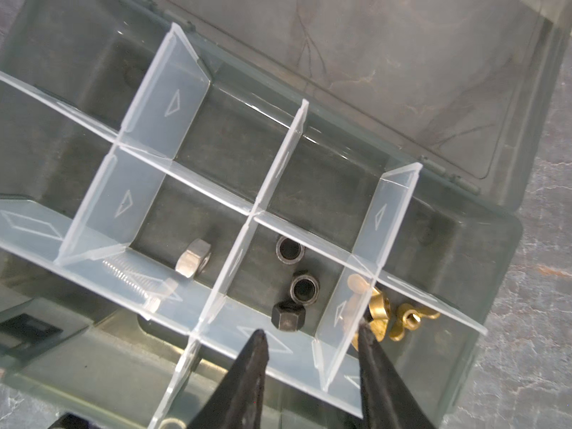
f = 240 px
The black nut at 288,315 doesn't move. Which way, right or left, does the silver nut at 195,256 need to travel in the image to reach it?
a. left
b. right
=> b
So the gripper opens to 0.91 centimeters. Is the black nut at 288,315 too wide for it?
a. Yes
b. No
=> a
